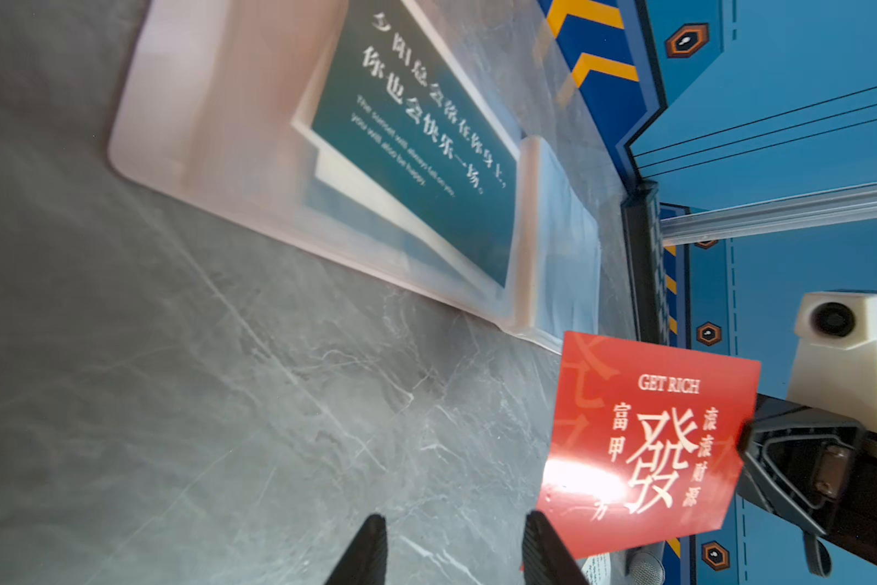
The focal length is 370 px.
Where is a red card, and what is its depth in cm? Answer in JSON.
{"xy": [654, 409], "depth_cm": 16.9}
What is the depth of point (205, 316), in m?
0.12
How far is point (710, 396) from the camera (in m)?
0.18
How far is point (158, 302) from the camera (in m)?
0.11
